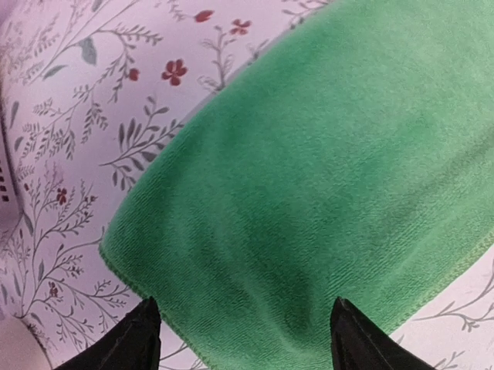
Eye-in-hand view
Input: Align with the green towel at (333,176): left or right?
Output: right
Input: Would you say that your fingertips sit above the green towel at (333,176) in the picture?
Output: no
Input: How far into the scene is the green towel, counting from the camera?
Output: 11.2cm
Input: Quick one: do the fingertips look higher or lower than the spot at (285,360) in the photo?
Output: higher
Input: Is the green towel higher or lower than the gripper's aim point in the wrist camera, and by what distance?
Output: up 4.1cm
